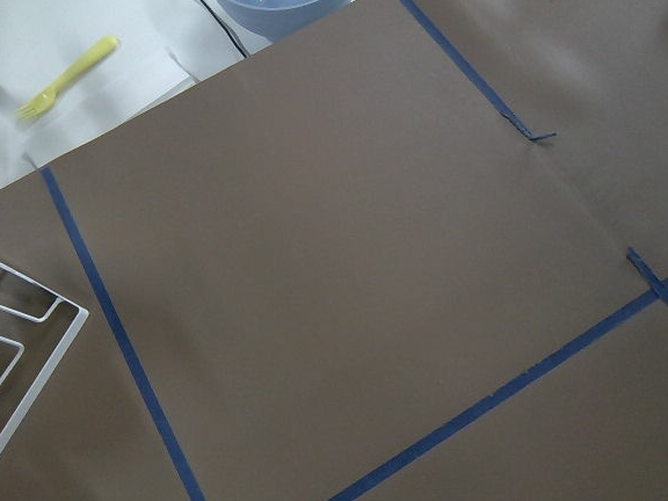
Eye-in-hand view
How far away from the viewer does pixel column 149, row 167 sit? Seen from the camera, pixel column 149, row 167 lies at a depth of 50.6 cm.
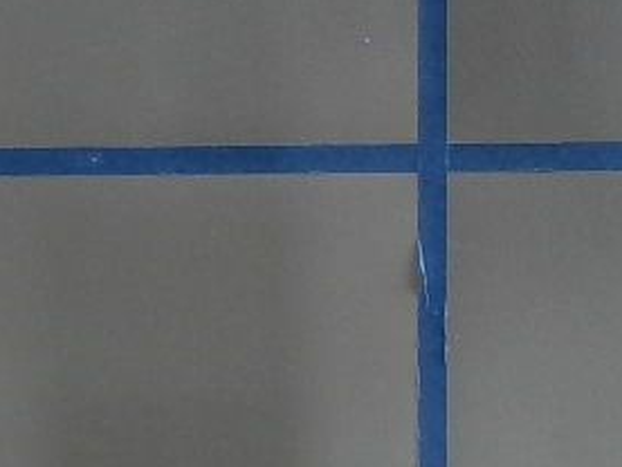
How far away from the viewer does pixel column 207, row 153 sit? Seen from the camera, pixel column 207, row 153 lies at a depth of 36.6 cm.
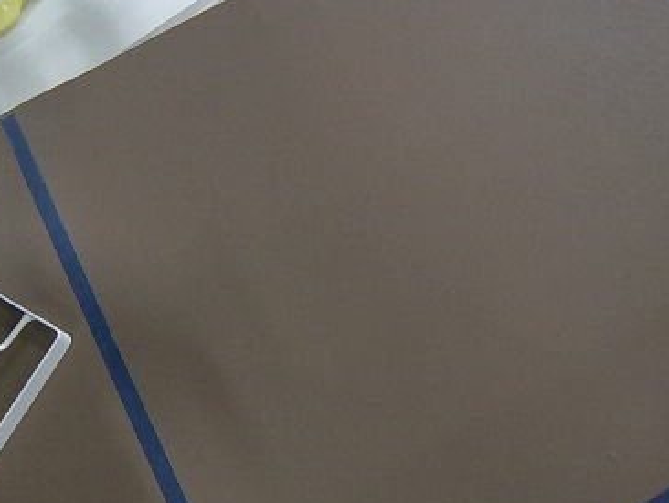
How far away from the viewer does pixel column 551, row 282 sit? Seen from the camera, pixel column 551, row 282 lies at a depth of 45.6 cm.
